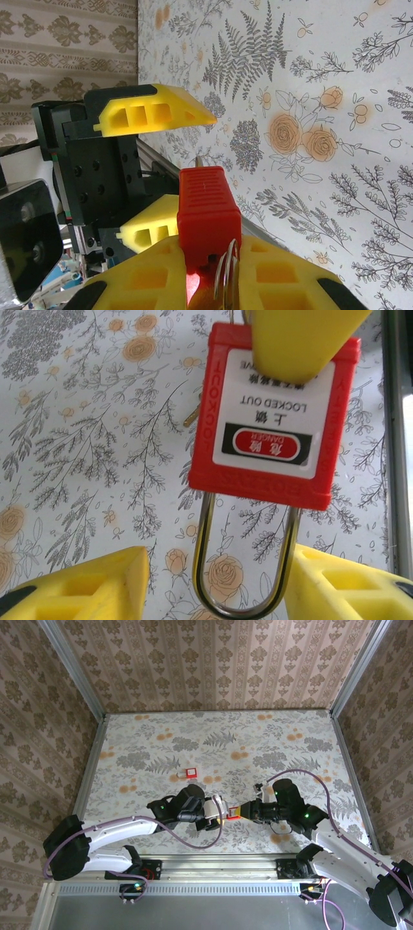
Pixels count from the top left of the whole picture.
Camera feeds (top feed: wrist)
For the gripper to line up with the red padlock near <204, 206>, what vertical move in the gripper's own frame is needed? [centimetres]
In the gripper's frame, the red padlock near <204, 206> sits relative to its pointing line, up or down, at 2.2 cm up.
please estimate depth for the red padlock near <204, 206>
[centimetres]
The depth at the red padlock near <204, 206> is 8.2 cm.
